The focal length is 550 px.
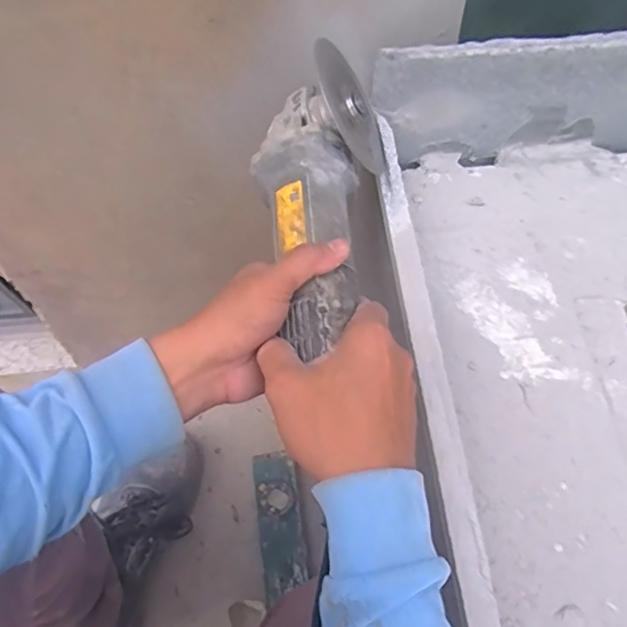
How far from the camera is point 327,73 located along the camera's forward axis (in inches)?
16.23

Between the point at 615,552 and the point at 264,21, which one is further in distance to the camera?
the point at 264,21

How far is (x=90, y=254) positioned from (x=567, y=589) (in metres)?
0.572

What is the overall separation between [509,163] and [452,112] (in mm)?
85

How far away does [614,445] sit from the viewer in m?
0.407

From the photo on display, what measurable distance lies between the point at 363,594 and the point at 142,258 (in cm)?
50.7

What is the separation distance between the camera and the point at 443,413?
0.368 m

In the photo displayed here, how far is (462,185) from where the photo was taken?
0.513 m

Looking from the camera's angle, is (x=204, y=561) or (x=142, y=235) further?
(x=204, y=561)

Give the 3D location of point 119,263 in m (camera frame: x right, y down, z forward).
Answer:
(-0.232, -0.060, 0.661)

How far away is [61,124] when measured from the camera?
524 millimetres

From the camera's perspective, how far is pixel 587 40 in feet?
1.431

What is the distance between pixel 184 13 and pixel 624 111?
39.7 cm

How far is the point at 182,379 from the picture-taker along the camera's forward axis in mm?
325

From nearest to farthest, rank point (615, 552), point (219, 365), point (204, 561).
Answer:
point (219, 365) → point (615, 552) → point (204, 561)

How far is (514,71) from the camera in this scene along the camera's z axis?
17.51 inches

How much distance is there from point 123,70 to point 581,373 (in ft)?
1.540

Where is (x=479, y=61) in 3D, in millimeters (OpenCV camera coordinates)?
(131, -198, 434)

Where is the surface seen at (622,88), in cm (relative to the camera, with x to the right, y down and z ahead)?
(26.8, -19.5, 47.8)

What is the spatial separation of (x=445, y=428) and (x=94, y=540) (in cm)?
36.5

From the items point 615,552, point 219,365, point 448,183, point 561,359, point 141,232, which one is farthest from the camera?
point 141,232

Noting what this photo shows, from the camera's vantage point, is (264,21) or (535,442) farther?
(264,21)

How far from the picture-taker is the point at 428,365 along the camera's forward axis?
0.384 meters
